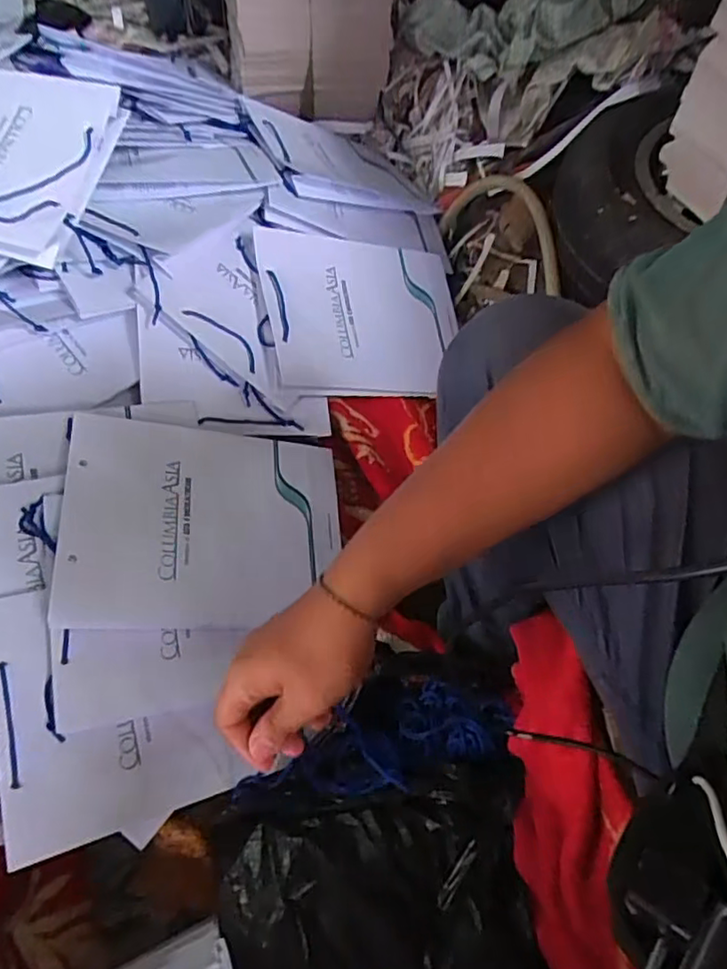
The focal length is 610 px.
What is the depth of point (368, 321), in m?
0.949
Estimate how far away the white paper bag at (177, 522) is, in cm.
77.2
